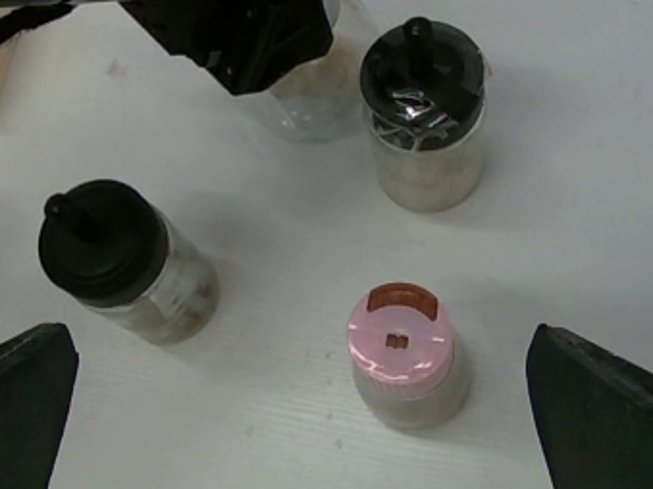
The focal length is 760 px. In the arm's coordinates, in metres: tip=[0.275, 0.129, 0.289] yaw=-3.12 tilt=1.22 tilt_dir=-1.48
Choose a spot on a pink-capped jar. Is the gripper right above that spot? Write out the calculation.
Pink-capped jar: pixel (411, 370)
Going straight down, the gripper lands at: (405, 455)
Offset right in the picture ~ 0.012 m
Offset up in the picture ~ 0.027 m
Picture right, in the arm's axes = (cos(yaw), sin(yaw)) = (cos(-3.12), sin(-3.12)) = (-1.000, -0.022)
Picture up, in the arm's axes = (-sin(yaw), cos(yaw)) = (0.022, -1.000)
Move = offset right * picture right + offset up * picture up = 0.012 * (-1.000, -0.022) + 0.027 * (0.022, -1.000) = (-0.011, -0.027) m
Goal = tip + move = (0.275, 0.129) + (-0.011, -0.027) = (0.264, 0.102) m
Length of the move = sqrt((-0.011)**2 + (-0.027)**2) = 0.029 m
Lined up (within 0.02 m)? 0.029 >= 0.02, so no
